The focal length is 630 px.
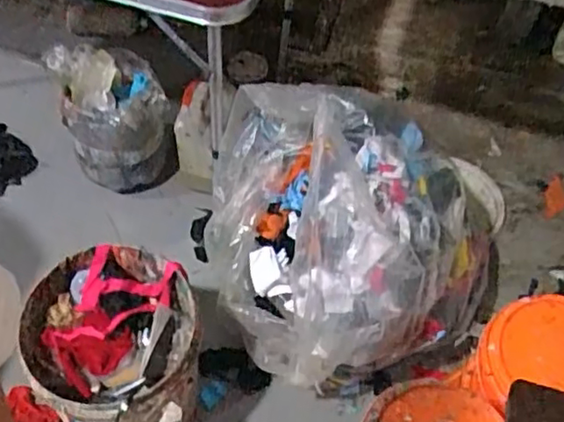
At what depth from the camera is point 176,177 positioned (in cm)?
166.0

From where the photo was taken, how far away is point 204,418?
4.605ft

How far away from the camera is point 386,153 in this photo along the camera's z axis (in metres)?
1.263

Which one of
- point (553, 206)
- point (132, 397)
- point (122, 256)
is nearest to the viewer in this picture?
point (132, 397)

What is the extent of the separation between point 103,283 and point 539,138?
4.575ft

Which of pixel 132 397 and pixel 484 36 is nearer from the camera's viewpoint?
pixel 132 397

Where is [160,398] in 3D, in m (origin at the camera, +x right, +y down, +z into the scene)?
(-0.209, 0.324, 1.089)

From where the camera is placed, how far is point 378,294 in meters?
1.236

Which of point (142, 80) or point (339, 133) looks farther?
point (142, 80)

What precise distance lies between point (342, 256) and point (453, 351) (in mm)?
524

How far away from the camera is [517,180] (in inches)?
73.83

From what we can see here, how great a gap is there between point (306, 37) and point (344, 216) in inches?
35.16

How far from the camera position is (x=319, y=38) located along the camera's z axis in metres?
1.926

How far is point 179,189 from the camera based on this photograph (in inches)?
66.37

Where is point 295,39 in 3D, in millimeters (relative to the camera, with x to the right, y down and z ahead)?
(40, -526, 1949)

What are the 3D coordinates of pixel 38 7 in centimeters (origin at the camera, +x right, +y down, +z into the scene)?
(-78.1, -65.3, 201.4)

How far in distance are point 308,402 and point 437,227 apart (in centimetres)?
50.1

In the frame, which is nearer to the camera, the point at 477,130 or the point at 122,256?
the point at 122,256

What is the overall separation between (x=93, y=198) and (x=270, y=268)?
741mm

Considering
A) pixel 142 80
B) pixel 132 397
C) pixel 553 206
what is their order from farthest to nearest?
pixel 553 206 → pixel 142 80 → pixel 132 397

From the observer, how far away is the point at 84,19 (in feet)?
6.476

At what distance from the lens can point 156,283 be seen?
122.1cm

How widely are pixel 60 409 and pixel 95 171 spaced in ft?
2.422
